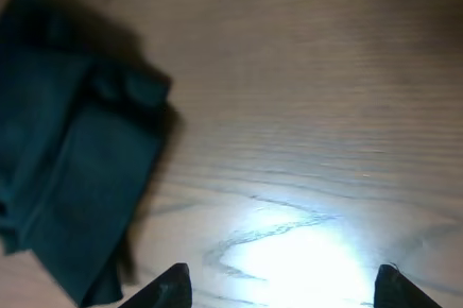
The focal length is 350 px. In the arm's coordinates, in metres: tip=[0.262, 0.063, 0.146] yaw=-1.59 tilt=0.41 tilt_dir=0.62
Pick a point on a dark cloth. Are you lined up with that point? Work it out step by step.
Dark cloth: pixel (56, 114)
Going straight down, the gripper lands at: (339, 192)
Error right in the picture ≈ -0.197 m
Error up in the picture ≈ 0.055 m
Picture right, in the arm's axes = (cos(yaw), sin(yaw)) = (cos(-1.59), sin(-1.59)) = (-0.019, -1.000)
Picture up, in the arm's axes = (-sin(yaw), cos(yaw)) = (1.000, -0.019)
Move = error right · picture right + error up · picture up = -0.197 · (-0.019, -1.000) + 0.055 · (1.000, -0.019) = (0.059, 0.196) m
Goal = tip + move = (0.262, 0.063) + (0.059, 0.196) = (0.321, 0.259) m
Length of the move = √(0.059² + 0.196²) = 0.205 m
Lined up (within 0.02 m)? 0.205 ≥ 0.02, so no
